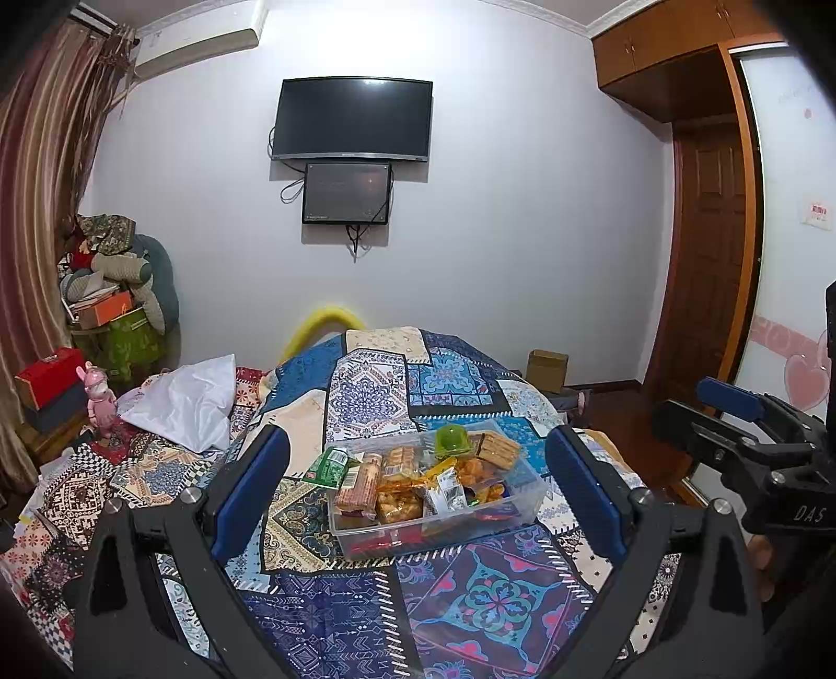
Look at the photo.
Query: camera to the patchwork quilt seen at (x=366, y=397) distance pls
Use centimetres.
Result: About 65.7 centimetres
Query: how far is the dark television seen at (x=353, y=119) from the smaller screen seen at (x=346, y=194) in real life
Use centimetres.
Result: About 37.0 centimetres
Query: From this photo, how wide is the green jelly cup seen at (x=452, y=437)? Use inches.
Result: About 1.8 inches
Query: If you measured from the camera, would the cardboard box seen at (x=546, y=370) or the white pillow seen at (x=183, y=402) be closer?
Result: The white pillow
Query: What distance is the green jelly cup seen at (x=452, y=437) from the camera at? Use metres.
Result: About 0.394 metres
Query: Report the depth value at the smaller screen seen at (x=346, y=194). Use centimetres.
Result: About 130.2 centimetres
